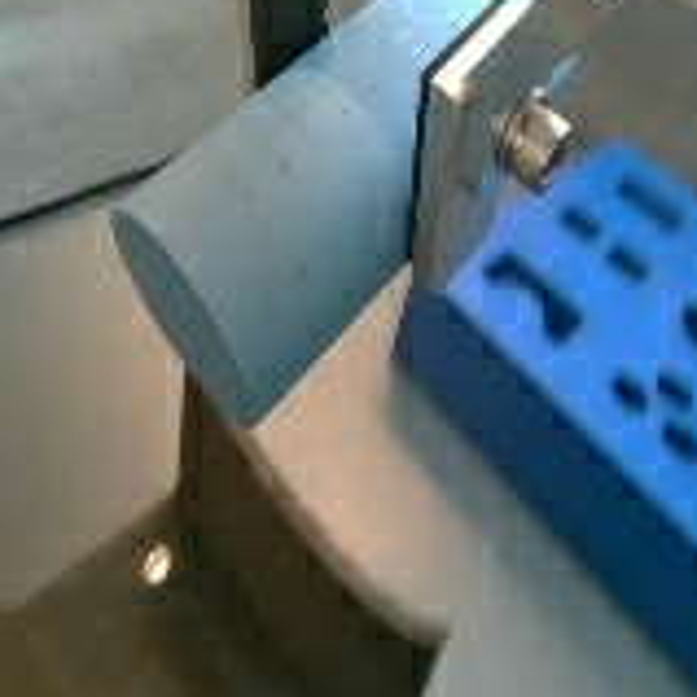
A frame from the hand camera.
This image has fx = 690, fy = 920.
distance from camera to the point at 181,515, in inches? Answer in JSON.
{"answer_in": 11}
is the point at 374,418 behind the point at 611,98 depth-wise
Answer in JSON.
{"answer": false}
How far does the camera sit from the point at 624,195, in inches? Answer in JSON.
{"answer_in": 18}
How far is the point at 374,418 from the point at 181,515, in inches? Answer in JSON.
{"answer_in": 4}
